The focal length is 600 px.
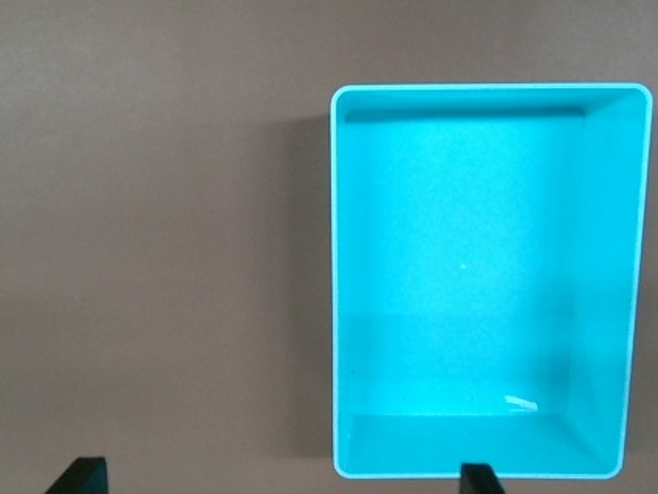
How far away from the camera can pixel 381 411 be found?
585 millimetres

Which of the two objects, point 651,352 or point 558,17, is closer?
point 558,17

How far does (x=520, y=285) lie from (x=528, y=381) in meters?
0.095

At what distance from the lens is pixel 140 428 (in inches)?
23.55

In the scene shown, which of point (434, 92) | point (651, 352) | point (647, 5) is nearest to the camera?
point (434, 92)

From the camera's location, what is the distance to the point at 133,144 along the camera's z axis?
21.91 inches

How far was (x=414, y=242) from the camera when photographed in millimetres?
559

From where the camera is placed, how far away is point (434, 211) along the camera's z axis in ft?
1.817

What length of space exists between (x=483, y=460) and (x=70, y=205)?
17.35 inches

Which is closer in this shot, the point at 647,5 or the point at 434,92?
the point at 434,92

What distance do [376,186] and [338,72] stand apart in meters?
0.109

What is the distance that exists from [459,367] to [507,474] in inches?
4.60

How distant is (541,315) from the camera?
564mm

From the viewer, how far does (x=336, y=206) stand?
0.465 metres

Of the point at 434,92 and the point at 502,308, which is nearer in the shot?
the point at 434,92

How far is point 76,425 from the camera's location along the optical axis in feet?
1.968

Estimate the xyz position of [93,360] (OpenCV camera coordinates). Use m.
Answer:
(-0.232, 0.112, 0.589)

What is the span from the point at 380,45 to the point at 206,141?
0.589 feet

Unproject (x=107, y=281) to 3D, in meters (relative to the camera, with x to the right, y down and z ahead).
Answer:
(-0.213, 0.033, 0.577)

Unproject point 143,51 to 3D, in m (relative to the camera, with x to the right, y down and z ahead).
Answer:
(-0.168, -0.177, 0.544)

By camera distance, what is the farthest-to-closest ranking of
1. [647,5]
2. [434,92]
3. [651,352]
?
[651,352] > [647,5] > [434,92]

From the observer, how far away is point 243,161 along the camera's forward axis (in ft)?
1.823

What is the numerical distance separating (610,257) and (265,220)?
0.992 ft
